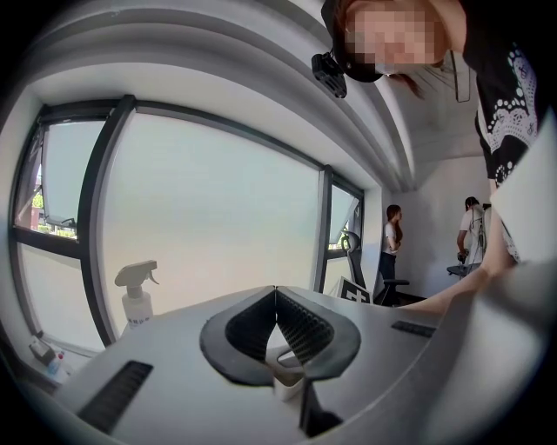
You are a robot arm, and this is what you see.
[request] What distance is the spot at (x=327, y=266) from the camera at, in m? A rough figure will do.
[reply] Around 1.26 m.
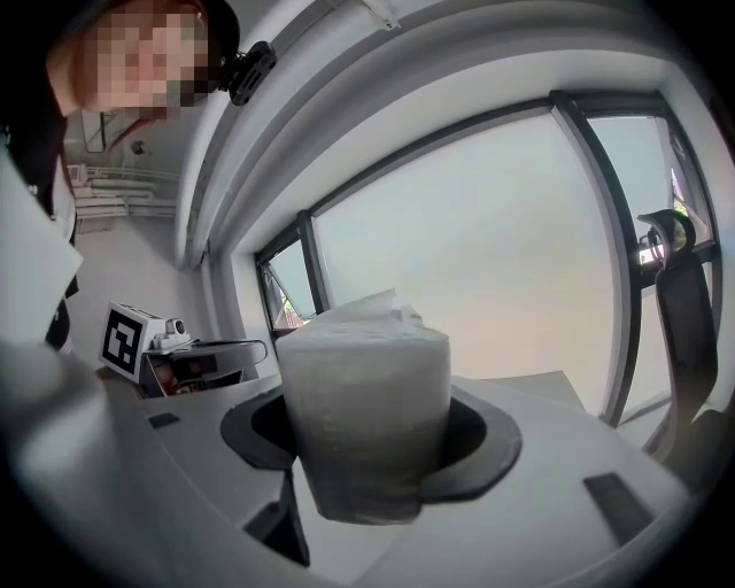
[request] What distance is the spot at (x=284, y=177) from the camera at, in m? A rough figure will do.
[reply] Around 0.78 m.
